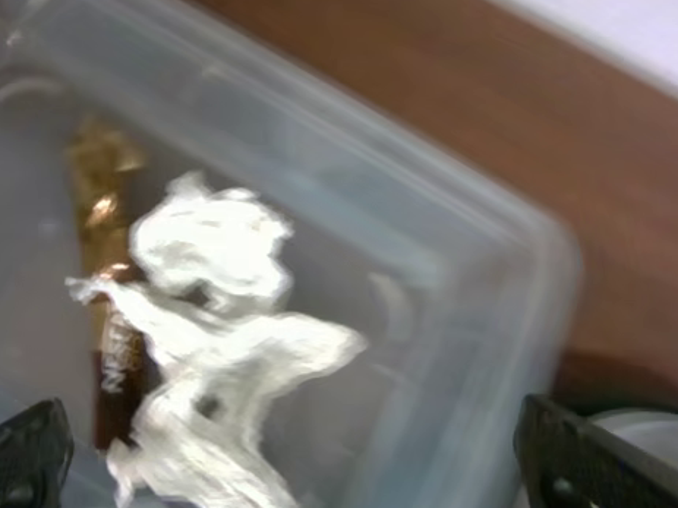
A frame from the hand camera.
**Is a crumpled white tissue visible? Return JSON.**
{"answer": true}

**Give the 3D distance separating the spot at pixel (659, 305) and the spot at pixel (403, 330). Answer in cm. Return JSON.**
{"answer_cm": 17.7}

**Depth estimate for the spot at pixel (356, 54), please. Answer in cm. Return JSON.**
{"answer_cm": 33.5}

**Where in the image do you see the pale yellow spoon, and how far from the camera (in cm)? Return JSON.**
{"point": null, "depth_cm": null}

**Which object, the spot at pixel (377, 38) or the brown-gold wrapper at (106, 306), has more distance to the camera? Return JSON.**
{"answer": "spot at pixel (377, 38)"}

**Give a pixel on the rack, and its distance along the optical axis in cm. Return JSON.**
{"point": null, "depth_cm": null}

